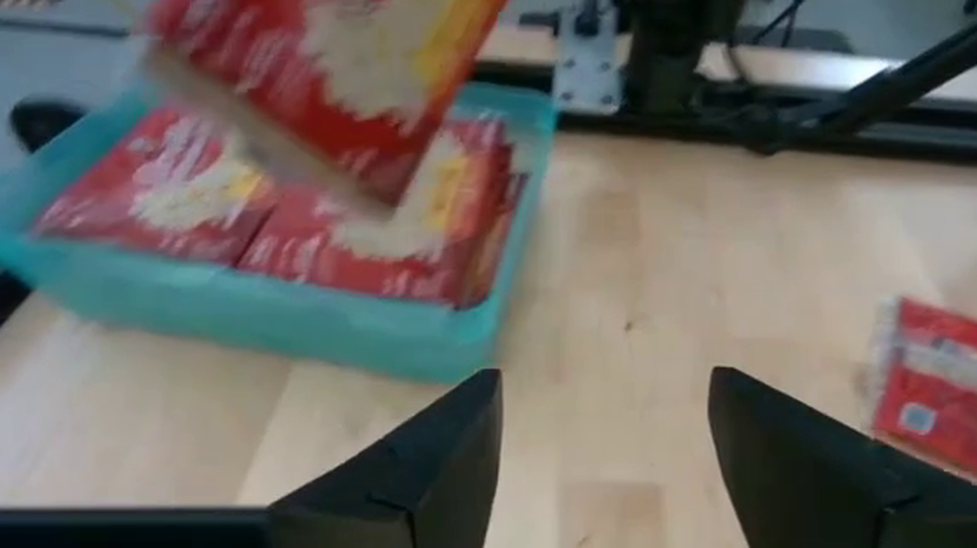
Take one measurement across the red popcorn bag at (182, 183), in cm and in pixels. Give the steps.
Physical span: about 10.3 cm
Opposite edges: (90, 168), (274, 198)
Span in the image = sqrt((274 - 90)^2 + (198 - 168)^2) = 186 px
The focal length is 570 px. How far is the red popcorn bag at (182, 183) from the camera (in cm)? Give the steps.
Depth = focal length * physical span / span in the image = 570 * 10.3 / 186 = 31.6 cm
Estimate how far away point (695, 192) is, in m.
0.40
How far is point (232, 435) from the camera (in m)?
0.26
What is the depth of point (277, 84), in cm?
20.1
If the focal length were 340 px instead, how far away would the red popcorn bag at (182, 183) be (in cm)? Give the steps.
Depth = focal length * physical span / span in the image = 340 * 10.3 / 186 = 18.8 cm
